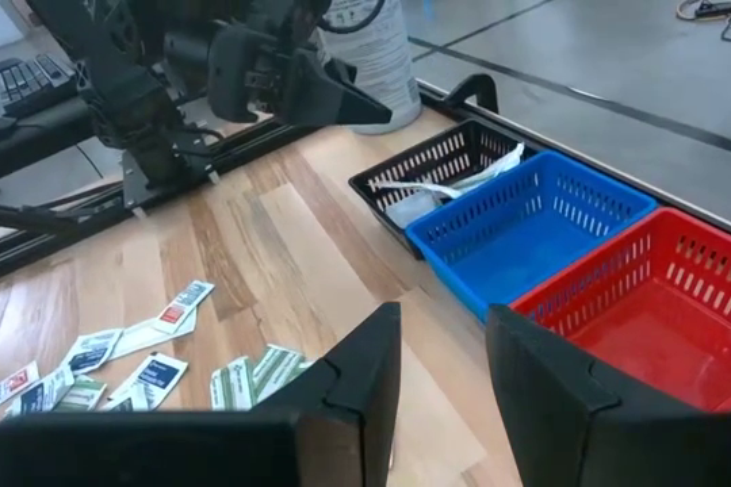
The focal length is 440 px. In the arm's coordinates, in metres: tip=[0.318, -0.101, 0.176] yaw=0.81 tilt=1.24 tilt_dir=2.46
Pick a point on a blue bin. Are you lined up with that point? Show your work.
Blue bin: at (505, 236)
Going straight down, the gripper lands: below the image
Gap right in the image ≈ 0.041 m
Gap up in the image ≈ 0.235 m
Image right, in the arm's axes = (cos(yaw), sin(yaw)) = (cos(0.81), sin(0.81)) = (0.689, 0.724)
Image up, in the arm's axes = (-sin(yaw), cos(yaw)) = (-0.724, 0.689)
Move = gap right · image right + gap up · image up = 0.041 · (0.689, 0.724) + 0.235 · (-0.724, 0.689) = (-0.142, 0.192) m
Goal = tip + move = (0.318, -0.101) + (-0.142, 0.192) = (0.176, 0.091) m
Length of the move = √((-0.142)² + 0.192²) = 0.239 m
Lined up (within 0.02 m)? 0.239 ≥ 0.02, so no
